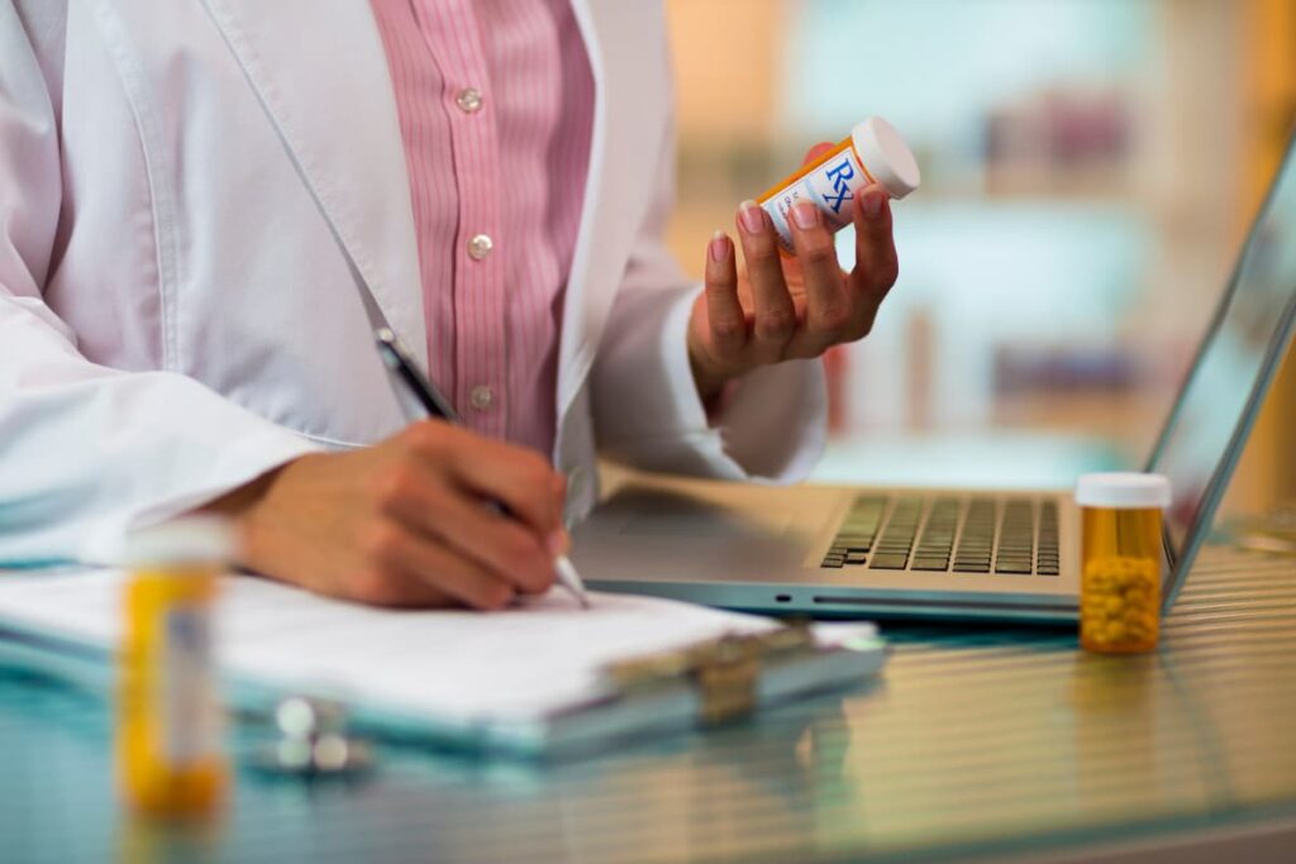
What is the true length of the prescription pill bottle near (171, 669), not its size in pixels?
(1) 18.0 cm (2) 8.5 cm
2

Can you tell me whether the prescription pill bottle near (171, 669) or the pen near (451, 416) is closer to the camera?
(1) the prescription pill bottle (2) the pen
1

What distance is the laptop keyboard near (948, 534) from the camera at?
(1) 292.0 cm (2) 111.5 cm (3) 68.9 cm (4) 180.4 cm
2

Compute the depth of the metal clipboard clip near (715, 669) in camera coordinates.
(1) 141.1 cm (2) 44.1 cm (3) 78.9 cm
3

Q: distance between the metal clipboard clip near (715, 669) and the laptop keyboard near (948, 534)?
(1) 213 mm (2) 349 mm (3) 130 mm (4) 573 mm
2

